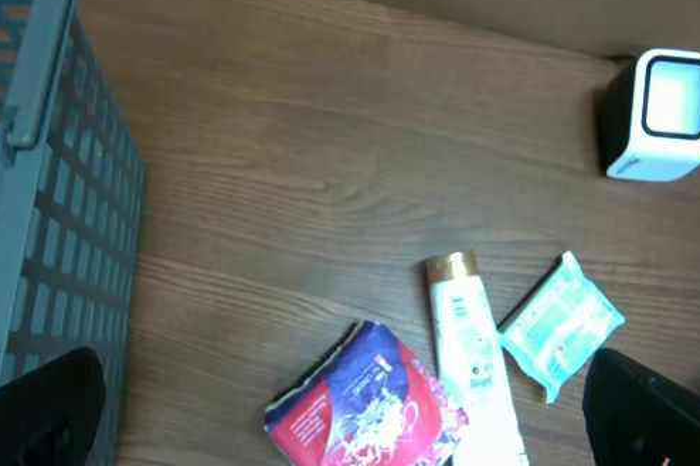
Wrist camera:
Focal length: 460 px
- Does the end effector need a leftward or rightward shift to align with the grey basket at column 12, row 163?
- left
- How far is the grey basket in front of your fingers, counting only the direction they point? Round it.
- 0.12 m
